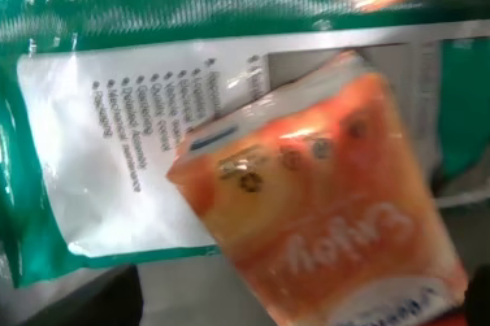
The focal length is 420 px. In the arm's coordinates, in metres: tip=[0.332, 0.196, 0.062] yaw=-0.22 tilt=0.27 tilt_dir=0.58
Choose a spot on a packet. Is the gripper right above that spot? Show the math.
Packet: pixel (295, 175)
Where the gripper would land: (291, 270)
Error right in the picture ~ 0.001 m
Error up in the picture ~ 0.025 m
Picture right, in the arm's axes = (cos(yaw), sin(yaw)) = (cos(-0.22), sin(-0.22)) = (0.976, -0.218)
Picture up, in the arm's axes = (-sin(yaw), cos(yaw)) = (0.218, 0.976)
Move = error right * picture right + error up * picture up = 0.001 * (0.976, -0.218) + 0.025 * (0.218, 0.976) = (0.006, 0.024) m
Target = tip + move = (0.332, 0.196) + (0.006, 0.024) = (0.338, 0.220) m
Distance to move = sqrt(0.006**2 + 0.024**2) = 0.025 m
Lined up (within 0.02 m)? 0.025 >= 0.02, so no
